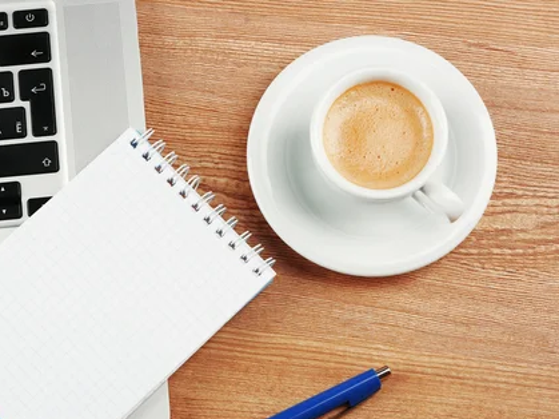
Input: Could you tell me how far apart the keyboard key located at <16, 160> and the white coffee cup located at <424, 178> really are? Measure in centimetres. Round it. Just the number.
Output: 19
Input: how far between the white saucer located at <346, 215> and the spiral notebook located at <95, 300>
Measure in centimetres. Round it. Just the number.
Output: 13
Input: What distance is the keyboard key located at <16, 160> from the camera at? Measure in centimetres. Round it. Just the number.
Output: 64
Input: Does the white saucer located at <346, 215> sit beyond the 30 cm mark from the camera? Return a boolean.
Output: True
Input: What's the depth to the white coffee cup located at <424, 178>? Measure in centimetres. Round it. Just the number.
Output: 60
